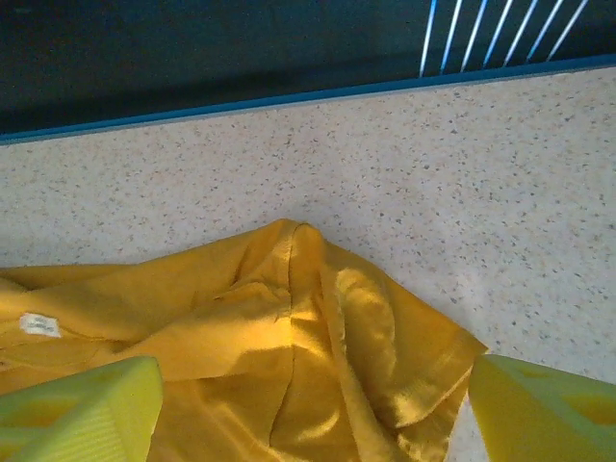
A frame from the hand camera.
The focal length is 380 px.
depth to pixel (544, 345) (cm) = 26.4
farther one between pixel (151, 266) and pixel (354, 423) = pixel (151, 266)
pixel (368, 69) camera depth (cm) = 33.5
pixel (189, 126) / pixel (354, 423) distance (cm) = 29.1
